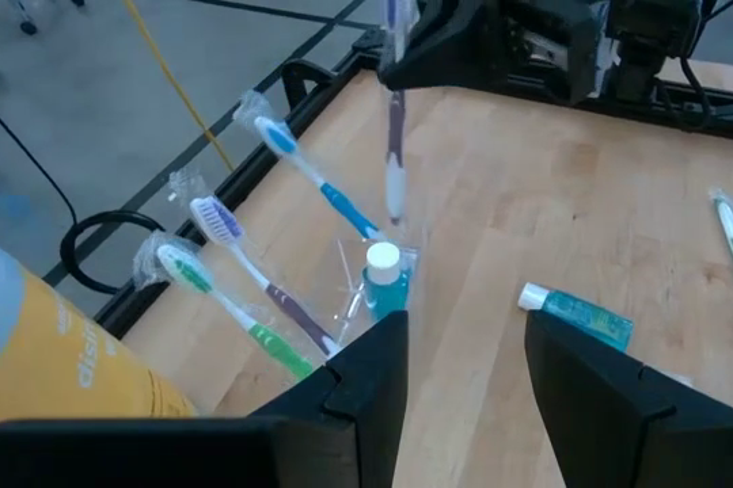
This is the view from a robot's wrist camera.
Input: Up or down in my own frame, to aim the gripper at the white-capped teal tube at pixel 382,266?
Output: down
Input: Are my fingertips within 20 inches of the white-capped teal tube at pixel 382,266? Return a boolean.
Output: true
